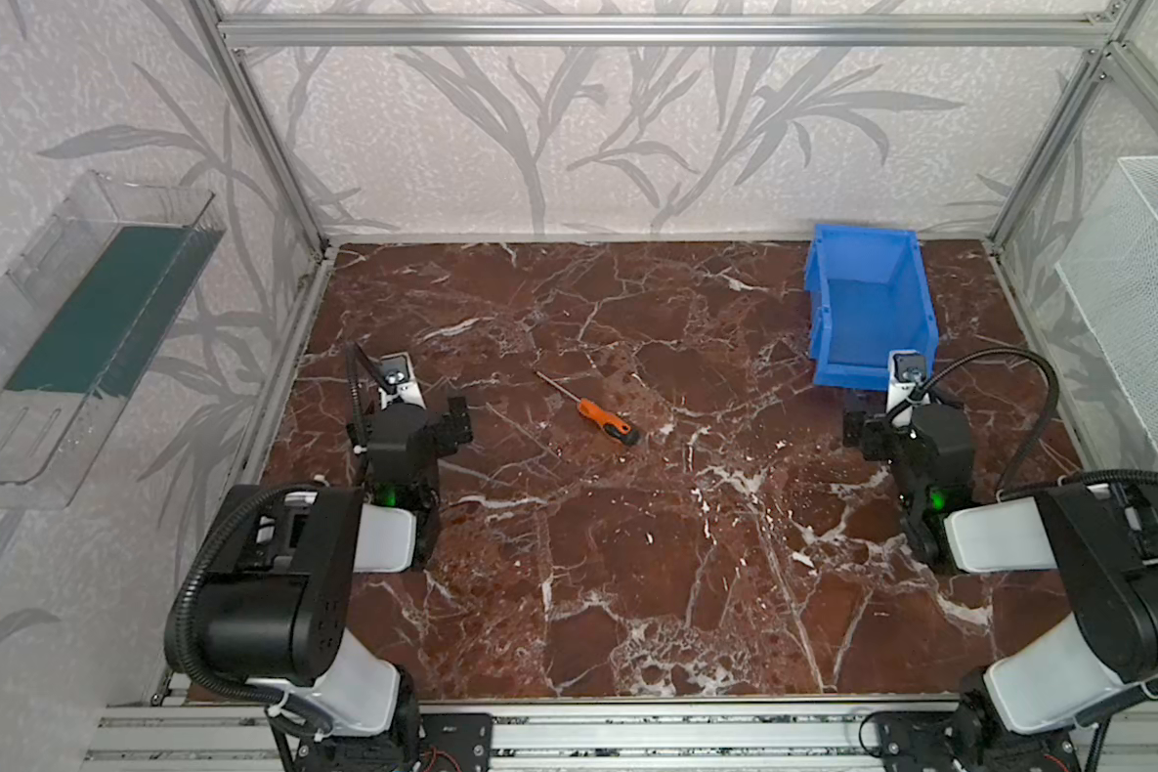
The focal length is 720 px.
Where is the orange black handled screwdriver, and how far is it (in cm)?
(610, 423), 98.1 cm
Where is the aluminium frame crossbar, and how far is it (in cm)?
(1087, 31), 96.0 cm
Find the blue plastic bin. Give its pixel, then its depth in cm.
(868, 299), 114.8 cm
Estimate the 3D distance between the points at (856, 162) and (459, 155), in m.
0.641
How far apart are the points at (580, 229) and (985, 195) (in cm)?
69.4
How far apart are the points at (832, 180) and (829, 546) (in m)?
0.598
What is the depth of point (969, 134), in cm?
113.2
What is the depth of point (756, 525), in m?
0.919
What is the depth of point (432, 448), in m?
0.769
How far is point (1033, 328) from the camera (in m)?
1.175
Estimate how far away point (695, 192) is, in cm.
121.2
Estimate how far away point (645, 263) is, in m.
1.207
